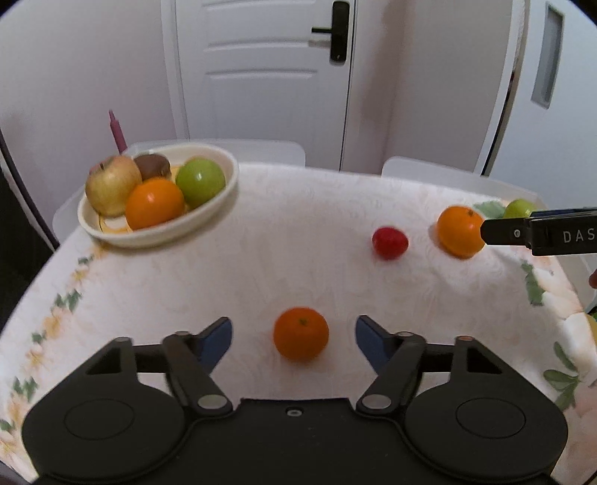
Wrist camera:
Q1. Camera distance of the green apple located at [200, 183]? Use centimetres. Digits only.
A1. 26.0

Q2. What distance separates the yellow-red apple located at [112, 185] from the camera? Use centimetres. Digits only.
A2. 24.6

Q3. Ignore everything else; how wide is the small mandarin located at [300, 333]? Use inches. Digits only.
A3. 1.4

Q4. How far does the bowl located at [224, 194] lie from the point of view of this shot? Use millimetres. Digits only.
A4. 265

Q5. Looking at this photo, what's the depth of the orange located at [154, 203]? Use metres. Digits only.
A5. 0.223

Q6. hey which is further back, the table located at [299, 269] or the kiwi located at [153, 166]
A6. kiwi

